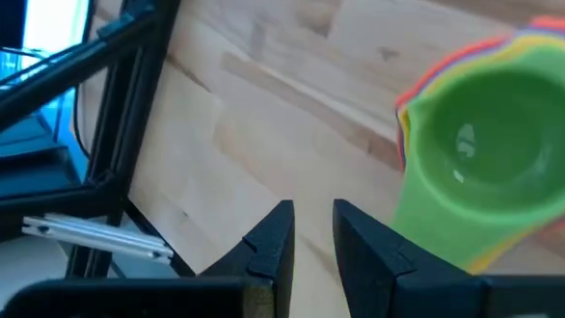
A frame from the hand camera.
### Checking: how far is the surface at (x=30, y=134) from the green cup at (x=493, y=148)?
319.0 centimeters

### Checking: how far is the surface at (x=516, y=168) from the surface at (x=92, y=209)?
41.9 centimeters

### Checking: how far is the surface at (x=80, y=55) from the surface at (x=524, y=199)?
34.8 centimeters

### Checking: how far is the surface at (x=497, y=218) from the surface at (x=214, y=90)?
25.6 centimeters

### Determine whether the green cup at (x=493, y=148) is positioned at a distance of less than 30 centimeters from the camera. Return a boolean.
True

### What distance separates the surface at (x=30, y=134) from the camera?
251.4 centimeters

